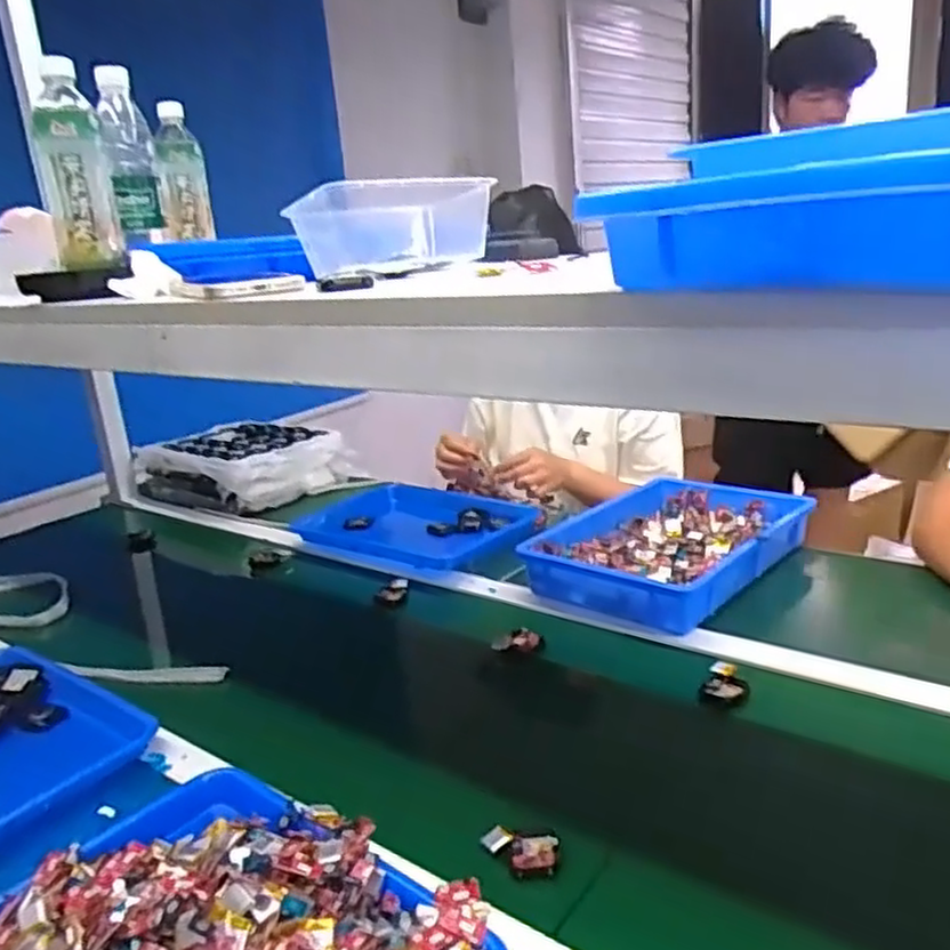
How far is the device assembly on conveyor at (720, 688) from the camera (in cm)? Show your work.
Opposite edges: (698, 690), (750, 690)
True size: about 5.1 cm
Size in the image = 750 - 698 = 52 px
Focal length: about 820 px
Distance = focal length * true size / size in the image = 820 * 5.1 / 52 = 80.4 cm
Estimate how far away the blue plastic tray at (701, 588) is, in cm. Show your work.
Opposite edges: (517, 552), (814, 506)
True size: about 40.5 cm
Size in the image = sqrt((814 - 517)^2 + (552 - 506)^2) = 301 px
Distance = focal length * true size / size in the image = 820 * 40.5 / 301 = 110.3 cm
